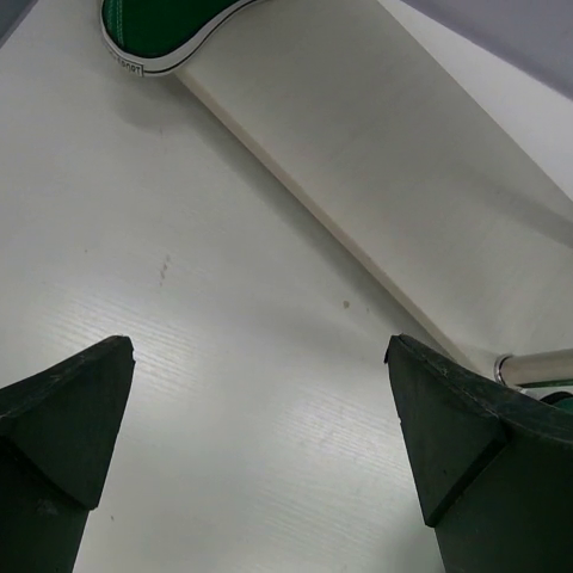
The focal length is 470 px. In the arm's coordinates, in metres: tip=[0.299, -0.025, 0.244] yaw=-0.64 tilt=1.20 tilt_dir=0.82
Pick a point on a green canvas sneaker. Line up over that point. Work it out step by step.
Green canvas sneaker: pixel (151, 35)
Spot straight below the gripper: (192, 399)
Gap right in the image ≈ -0.050 m
Gap up in the image ≈ 0.236 m
Image right, in the arm's axes = (cos(yaw), sin(yaw)) = (cos(-0.64), sin(-0.64)) = (0.802, -0.597)
Image up, in the arm's axes = (-sin(yaw), cos(yaw)) = (0.597, 0.802)
Move = gap right * image right + gap up * image up = -0.050 * (0.802, -0.597) + 0.236 * (0.597, 0.802) = (0.101, 0.219) m
Goal = tip + move = (0.299, -0.025) + (0.101, 0.219) = (0.400, 0.194) m
Length of the move = sqrt(0.101^2 + 0.219^2) = 0.241 m
Lined up already (within 0.02 m)? 0.241 >= 0.02, so no
